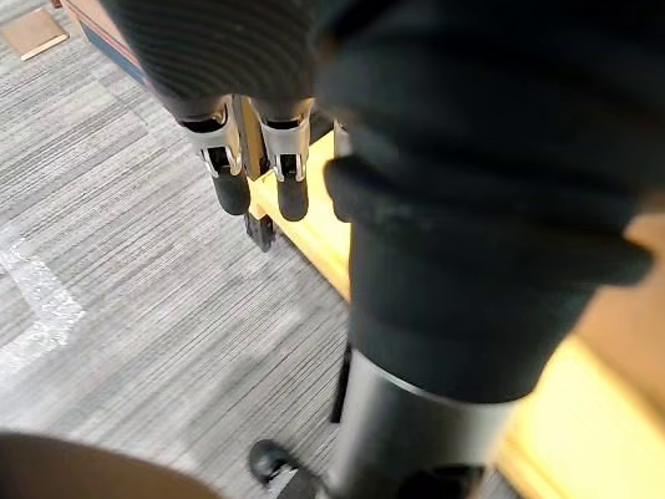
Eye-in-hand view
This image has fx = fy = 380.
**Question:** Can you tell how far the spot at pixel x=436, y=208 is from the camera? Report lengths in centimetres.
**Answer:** 7.3

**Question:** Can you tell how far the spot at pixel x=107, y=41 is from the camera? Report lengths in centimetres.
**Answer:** 75.9

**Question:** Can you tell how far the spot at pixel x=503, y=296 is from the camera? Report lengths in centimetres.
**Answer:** 8.1

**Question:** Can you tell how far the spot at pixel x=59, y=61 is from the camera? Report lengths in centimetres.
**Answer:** 81.3

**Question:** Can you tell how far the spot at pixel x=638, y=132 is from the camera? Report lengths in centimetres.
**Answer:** 6.4

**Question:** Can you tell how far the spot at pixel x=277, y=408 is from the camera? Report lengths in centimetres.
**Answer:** 56.7

